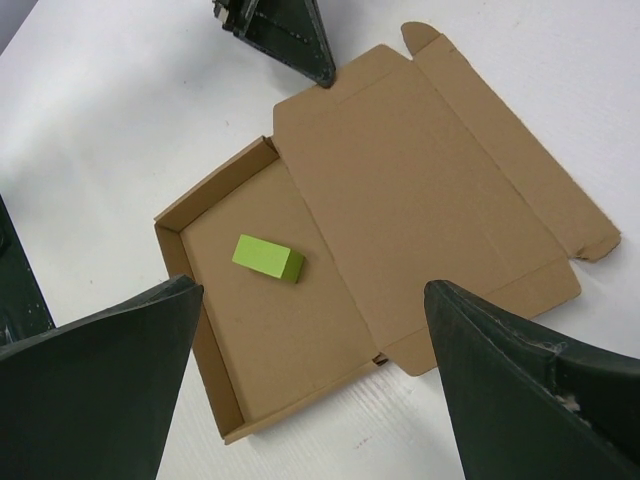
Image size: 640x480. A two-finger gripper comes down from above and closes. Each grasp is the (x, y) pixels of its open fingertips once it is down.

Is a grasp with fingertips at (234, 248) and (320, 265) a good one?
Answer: Yes

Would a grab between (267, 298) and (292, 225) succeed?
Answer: Yes

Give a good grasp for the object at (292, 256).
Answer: [[264, 286], [283, 233]]

